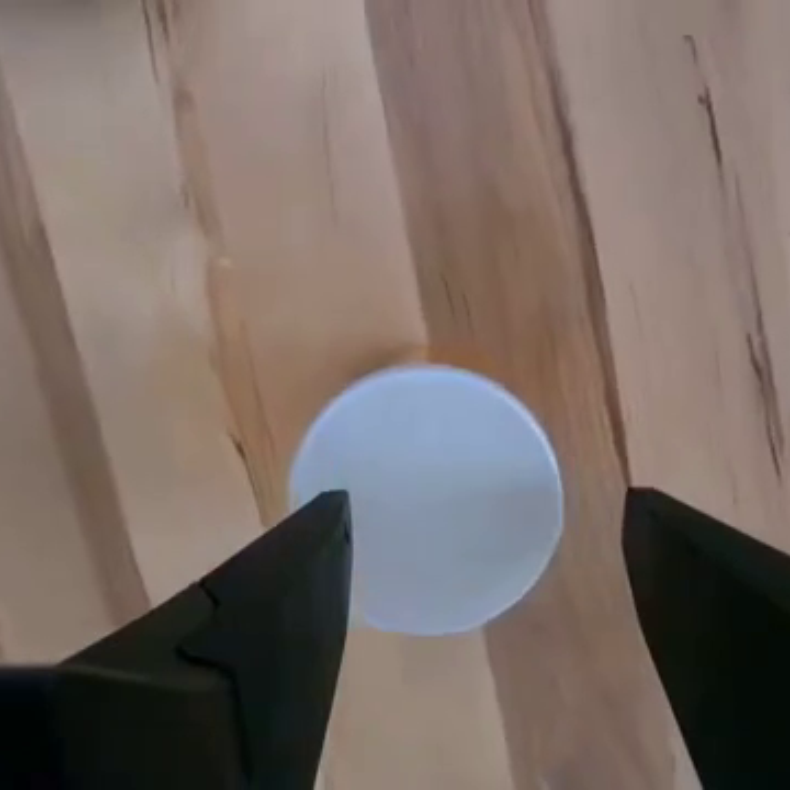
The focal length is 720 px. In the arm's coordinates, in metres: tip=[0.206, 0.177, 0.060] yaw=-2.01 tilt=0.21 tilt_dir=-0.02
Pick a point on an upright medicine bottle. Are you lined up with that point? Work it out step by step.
Upright medicine bottle: pixel (424, 499)
Spot straight below the gripper: (499, 510)
Offset right in the image ≈ -0.012 m
Offset up in the image ≈ 0.001 m
Image right, in the arm's axes = (cos(yaw), sin(yaw)) = (cos(-2.01), sin(-2.01)) = (-0.425, -0.905)
Image up, in the arm's axes = (-sin(yaw), cos(yaw)) = (0.905, -0.425)
Move = offset right · image right + offset up · image up = -0.012 · (-0.425, -0.905) + 0.001 · (0.905, -0.425) = (0.006, 0.010) m
Target = tip + move = (0.206, 0.177) + (0.006, 0.010) = (0.212, 0.187) m
Length of the move = √(0.006² + 0.010²) = 0.012 m
Lined up (within 0.02 m)? 0.012 < 0.02, so yes
